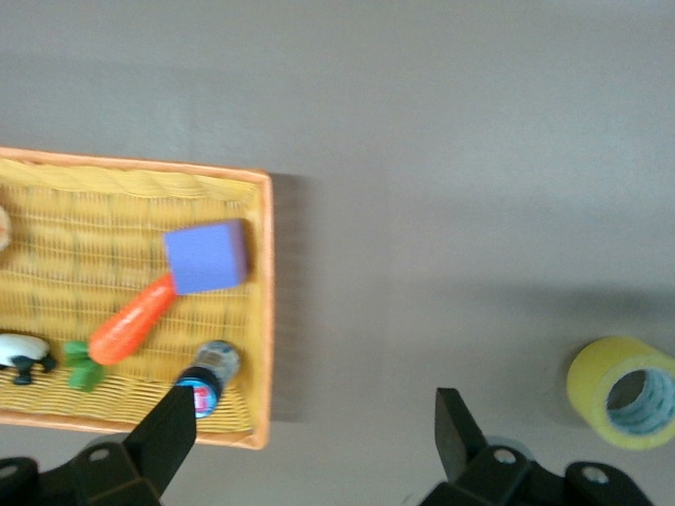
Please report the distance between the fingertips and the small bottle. 10.3 inches.
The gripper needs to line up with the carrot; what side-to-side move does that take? Left 8.1 inches.
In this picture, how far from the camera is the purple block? 15.0 inches.
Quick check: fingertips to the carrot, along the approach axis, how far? 10.1 inches.
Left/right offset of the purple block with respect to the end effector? Left 4.6 inches.
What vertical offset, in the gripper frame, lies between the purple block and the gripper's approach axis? Up 1.7 inches.
